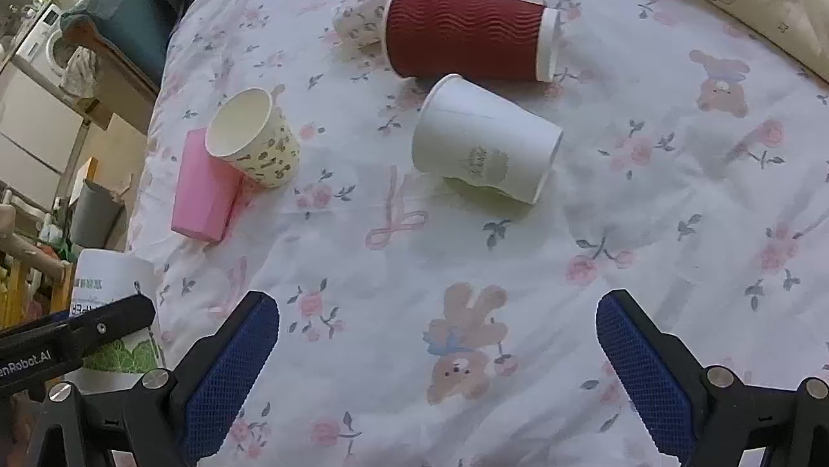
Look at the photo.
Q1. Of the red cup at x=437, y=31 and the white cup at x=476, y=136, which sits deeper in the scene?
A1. The red cup

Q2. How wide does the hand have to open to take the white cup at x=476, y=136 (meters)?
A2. 0.056 m

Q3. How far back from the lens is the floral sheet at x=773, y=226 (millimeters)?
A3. 180 mm

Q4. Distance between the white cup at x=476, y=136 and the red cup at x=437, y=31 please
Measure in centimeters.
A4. 10.3 cm

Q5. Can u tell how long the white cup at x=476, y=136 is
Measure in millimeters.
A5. 83 mm

